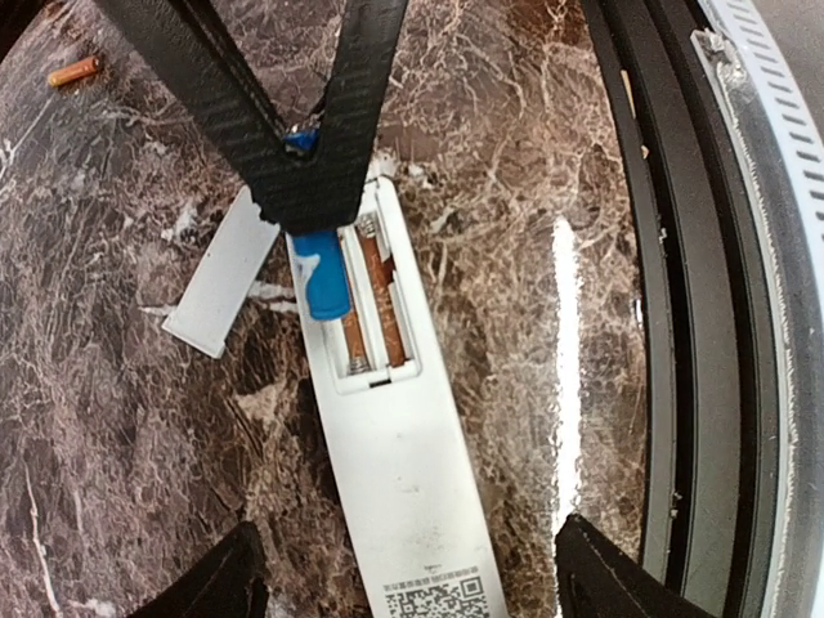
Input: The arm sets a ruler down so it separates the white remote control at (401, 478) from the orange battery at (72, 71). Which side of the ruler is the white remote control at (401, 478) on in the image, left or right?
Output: right
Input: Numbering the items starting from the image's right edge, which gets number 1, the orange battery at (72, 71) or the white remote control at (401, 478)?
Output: the white remote control
